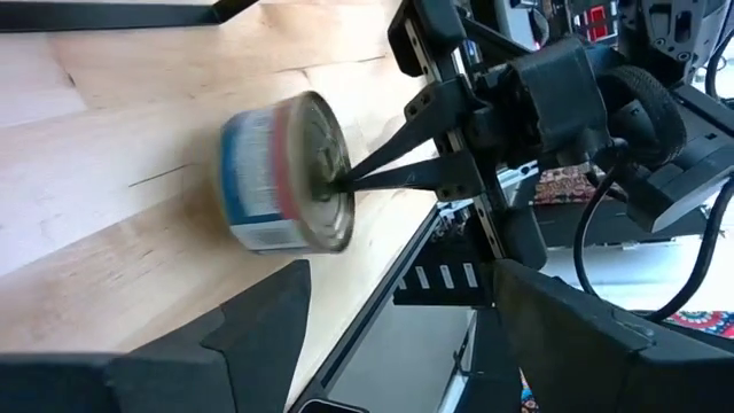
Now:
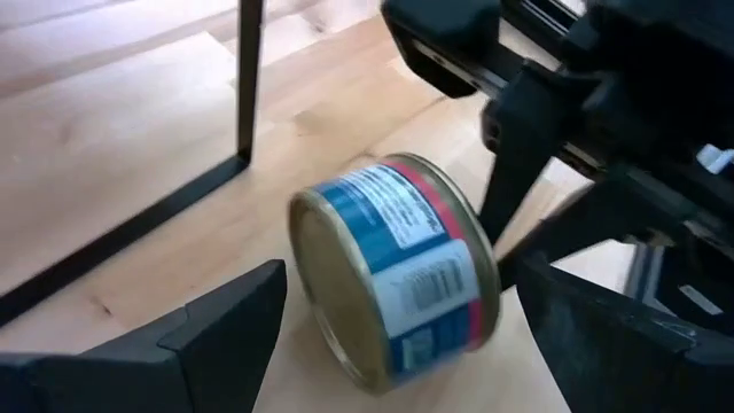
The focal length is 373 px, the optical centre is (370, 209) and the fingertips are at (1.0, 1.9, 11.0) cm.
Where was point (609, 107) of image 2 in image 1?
[483, 119]
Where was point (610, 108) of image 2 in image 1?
[483, 120]
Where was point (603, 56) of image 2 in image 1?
[493, 95]
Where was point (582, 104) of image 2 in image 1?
[474, 111]
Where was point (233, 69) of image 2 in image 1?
out of view
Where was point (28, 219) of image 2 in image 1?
out of view
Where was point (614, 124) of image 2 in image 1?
[480, 129]
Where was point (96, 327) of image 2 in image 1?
[56, 90]
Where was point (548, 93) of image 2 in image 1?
[461, 97]
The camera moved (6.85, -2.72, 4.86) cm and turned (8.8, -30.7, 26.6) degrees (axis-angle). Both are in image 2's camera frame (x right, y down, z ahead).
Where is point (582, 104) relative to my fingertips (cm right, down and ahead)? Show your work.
Same point in image 1: (474, 111)
Lens distortion: small
With the camera's turn undone = (474, 111) rotated by (-8.8, 30.7, -26.6) degrees = (669, 49)
Shift in x = 669 − 582 = 87 px
Pixels from centre = 669 − 370 = 299 px
Depth = (focal length × move right − pixels from centre × move ahead) ÷ shift = (373 × 6.85 − 299 × 4.86) ÷ 87 = (2555.05 − 1453.14) ÷ 87 = 1101.91 ÷ 87 = 12.7 cm
Right of the camera = (x − centre x) × depth ÷ focal length = (582 − 370) × 12.7 ÷ 373 = 7.2 cm
Down from the camera = (y − centre y) × depth ÷ focal length = (104 − 209) × 12.7 ÷ 373 = -3.6 cm
From the fingertips = (right, down, depth) − fingertips = (7.2, -3.6, 12.7) − (1.0, 1.9, 11.0) = (6.2, -5.5, 1.7) cm
Would closing now pinch that exact spot? no
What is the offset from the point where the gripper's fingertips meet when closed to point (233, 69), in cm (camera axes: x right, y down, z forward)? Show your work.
Same point in image 1: out of view, so can't triangulate
Depth ≈ 23.0 cm
Right of the camera = (x − centre x) × depth ÷ focal length = (233 − 370) × 23.0 ÷ 373 = -8.4 cm
Down from the camera = (y − centre y) × depth ÷ focal length = (69 − 209) × 23.0 ÷ 373 = -8.6 cm
From the fingertips = (right, down, depth) − fingertips = (-8.4, -8.6, 23.0) − (1.0, 1.9, 11.0) = (-9.4, -10.5, 12.0) cm
Would closing now pinch that exact spot? no
